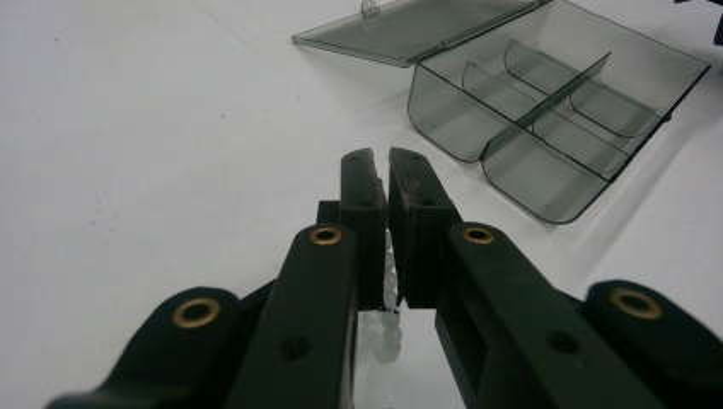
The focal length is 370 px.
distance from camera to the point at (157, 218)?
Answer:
0.181 metres
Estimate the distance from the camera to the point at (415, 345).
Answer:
0.158 metres
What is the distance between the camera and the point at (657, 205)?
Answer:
0.230 metres
